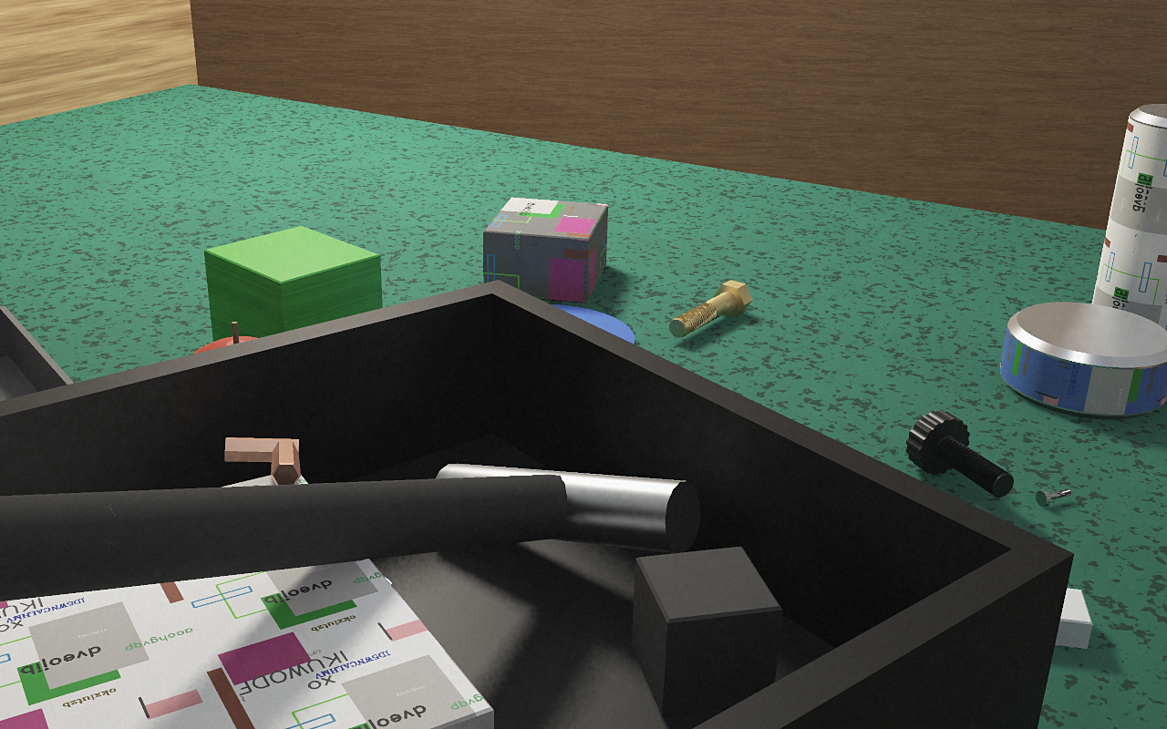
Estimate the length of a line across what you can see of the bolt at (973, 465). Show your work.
Real size: about 5.2 cm
Endpoints: (914, 426), (1009, 490)
Apparent size = sqrt((1009 - 914)^2 + (490 - 426)^2) = 115 px
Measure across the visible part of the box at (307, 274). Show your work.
Real size: about 9.7 cm
Endpoints: (208, 299), (379, 257)
Apparent size = sqrt((379 - 208)^2 + (299 - 257)^2) = 176 px
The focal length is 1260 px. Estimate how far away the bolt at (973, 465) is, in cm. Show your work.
Distance from the camera = focal length * real size / apparent size = 1260 * 5.2 / 115 = 57.0 cm
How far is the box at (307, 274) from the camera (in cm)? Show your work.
Distance from the camera = focal length * real size / apparent size = 1260 * 9.7 / 176 = 69.4 cm
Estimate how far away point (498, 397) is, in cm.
59.6
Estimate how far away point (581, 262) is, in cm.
76.9
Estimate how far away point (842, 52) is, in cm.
288.8
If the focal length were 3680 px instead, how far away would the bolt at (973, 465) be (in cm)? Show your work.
Distance from the camera = focal length * real size / apparent size = 3680 * 5.2 / 115 = 166.4 cm
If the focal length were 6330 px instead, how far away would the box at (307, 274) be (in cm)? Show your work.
Distance from the camera = focal length * real size / apparent size = 6330 * 9.7 / 176 = 348.9 cm
